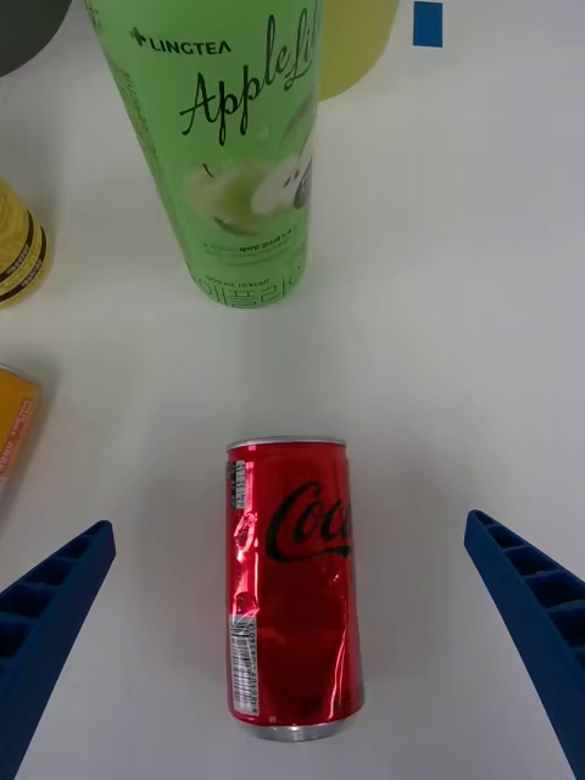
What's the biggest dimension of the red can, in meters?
0.101 meters

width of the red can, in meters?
0.049 meters

